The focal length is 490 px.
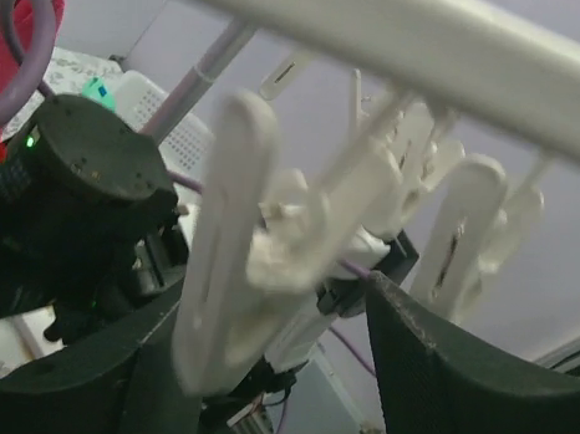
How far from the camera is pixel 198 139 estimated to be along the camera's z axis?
101.1 centimetres

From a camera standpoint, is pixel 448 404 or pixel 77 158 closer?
pixel 448 404

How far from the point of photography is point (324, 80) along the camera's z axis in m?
0.947

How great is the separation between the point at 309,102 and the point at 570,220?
1.670 feet

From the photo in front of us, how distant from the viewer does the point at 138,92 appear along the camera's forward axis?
95.7 cm

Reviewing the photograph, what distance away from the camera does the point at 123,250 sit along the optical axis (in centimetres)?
24.8

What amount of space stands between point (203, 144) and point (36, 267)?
0.811 metres

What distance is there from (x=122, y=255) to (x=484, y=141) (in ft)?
2.351

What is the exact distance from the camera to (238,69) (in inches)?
40.72

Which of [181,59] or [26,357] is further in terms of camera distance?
[181,59]

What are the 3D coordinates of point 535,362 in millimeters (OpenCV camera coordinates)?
(404, 239, 794)

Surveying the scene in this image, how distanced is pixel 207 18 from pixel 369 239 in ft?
2.763

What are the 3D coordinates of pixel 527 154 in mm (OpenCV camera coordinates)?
(387, -101, 791)

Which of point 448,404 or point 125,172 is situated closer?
point 448,404

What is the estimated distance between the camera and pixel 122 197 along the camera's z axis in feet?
0.671

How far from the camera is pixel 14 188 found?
199 mm

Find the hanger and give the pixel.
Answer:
(402, 35)

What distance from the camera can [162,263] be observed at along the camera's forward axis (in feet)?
0.954
